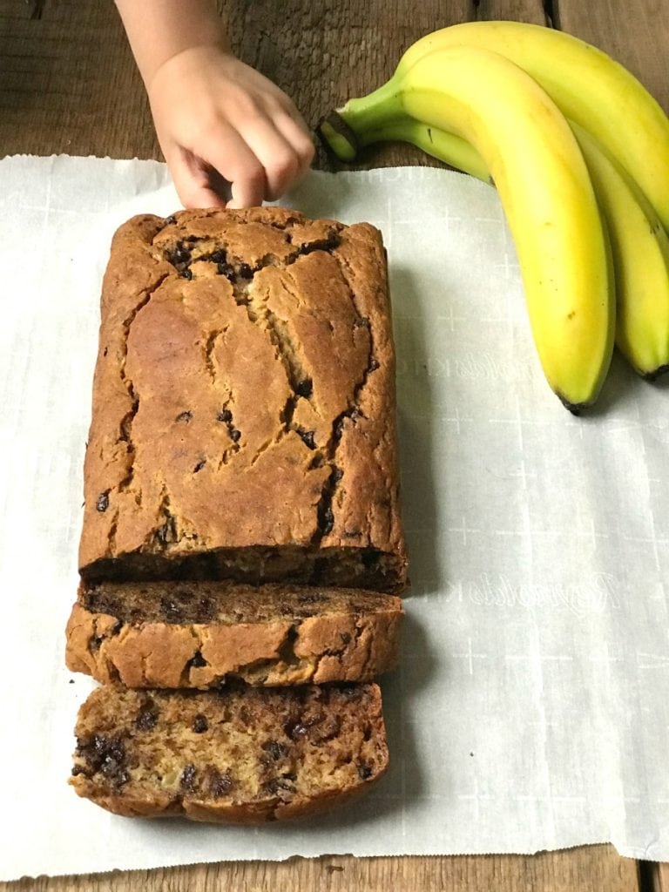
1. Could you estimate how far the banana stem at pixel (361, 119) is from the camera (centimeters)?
58.5 centimeters.
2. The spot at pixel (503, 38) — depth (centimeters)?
56.6 centimeters.
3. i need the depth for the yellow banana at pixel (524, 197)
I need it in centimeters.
52.5 centimeters.
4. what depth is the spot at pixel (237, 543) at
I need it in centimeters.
46.4 centimeters.
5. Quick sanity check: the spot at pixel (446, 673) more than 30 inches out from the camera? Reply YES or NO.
NO.
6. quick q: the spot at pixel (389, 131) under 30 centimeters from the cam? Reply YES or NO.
NO.
